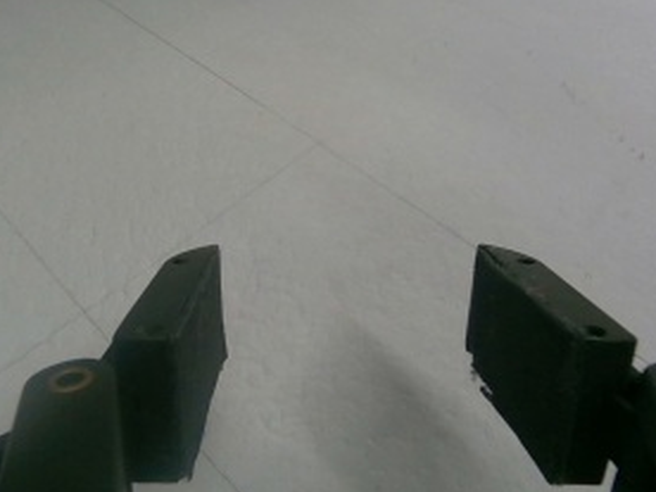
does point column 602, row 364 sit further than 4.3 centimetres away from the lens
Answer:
Yes
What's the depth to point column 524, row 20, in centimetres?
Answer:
Approximately 22.8 centimetres
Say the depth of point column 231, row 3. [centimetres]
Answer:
Approximately 23.2 centimetres
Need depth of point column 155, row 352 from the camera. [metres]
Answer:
Approximately 0.067 metres
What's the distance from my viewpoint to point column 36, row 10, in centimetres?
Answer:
Approximately 22.7 centimetres
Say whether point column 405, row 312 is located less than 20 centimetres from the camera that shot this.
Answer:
Yes
